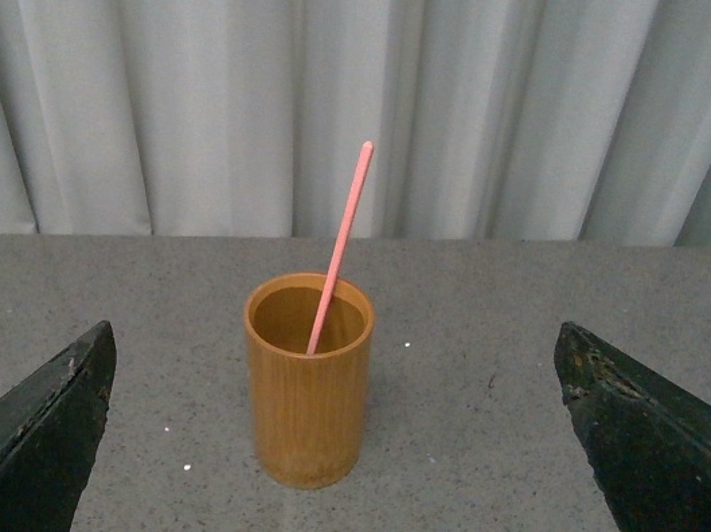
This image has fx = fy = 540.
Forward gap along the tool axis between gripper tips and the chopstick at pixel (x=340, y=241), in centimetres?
22.8
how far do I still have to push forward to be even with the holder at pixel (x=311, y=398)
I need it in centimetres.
15.0
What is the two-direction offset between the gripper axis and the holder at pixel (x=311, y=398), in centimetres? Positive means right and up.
1.0, -18.9
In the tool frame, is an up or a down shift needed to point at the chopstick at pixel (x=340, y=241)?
down
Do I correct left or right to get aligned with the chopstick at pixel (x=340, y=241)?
right
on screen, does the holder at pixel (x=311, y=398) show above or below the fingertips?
below
